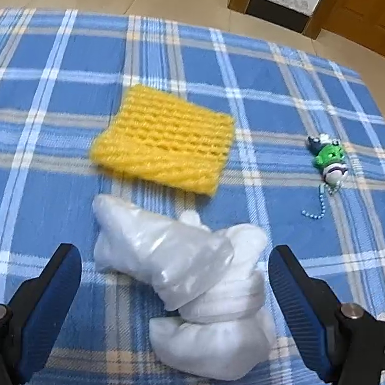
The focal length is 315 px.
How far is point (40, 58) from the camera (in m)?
0.240
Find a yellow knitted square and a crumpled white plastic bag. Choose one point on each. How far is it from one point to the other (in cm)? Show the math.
Yellow knitted square: at (163, 140), depth ≈ 19.3 cm
Crumpled white plastic bag: at (192, 288), depth ≈ 11.5 cm
Offset in the image plane ≈ 6.5 cm
Depth offset = 19.3 - 11.5 = 7.8 cm
Distance = sqrt(offset in the image plane^2 + depth offset^2) = sqrt(6.5^2 + 7.8^2) = 10.2 cm
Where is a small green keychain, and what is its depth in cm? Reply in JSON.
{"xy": [328, 161], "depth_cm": 22.0}
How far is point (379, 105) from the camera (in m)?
1.386
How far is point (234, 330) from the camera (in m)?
0.117
